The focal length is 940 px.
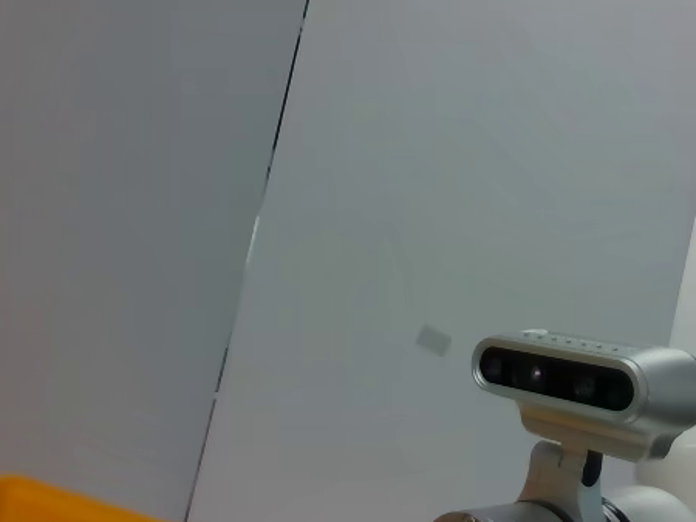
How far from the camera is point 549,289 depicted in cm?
86.2

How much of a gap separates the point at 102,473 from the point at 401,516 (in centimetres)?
27.5

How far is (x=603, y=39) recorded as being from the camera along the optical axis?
2.890 feet

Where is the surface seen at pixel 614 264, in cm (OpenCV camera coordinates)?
(24.1, 0.4, 85.1)

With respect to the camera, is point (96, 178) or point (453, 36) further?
point (453, 36)

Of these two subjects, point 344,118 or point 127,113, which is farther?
point 344,118

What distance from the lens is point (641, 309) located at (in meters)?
0.840

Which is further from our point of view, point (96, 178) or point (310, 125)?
point (310, 125)

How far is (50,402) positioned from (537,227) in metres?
0.453

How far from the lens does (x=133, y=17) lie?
0.697 metres

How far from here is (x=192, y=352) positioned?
0.871 metres

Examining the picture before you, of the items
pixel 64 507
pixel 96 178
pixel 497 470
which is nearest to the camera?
pixel 64 507

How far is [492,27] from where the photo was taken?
90.9cm

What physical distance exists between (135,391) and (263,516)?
7.88 inches

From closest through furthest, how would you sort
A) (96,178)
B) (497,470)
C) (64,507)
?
(64,507) < (96,178) < (497,470)

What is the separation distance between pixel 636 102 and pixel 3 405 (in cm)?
59.5

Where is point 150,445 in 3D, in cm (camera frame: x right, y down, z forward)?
(-17.3, 16.3, 83.2)

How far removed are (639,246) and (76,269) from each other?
1.595 feet

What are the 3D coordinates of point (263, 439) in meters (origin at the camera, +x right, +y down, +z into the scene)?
(-0.081, 0.173, 0.908)

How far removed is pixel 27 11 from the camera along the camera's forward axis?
1.949ft

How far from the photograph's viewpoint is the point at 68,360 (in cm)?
69.1

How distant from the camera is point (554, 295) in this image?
0.860m

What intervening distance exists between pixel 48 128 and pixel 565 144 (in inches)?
18.46
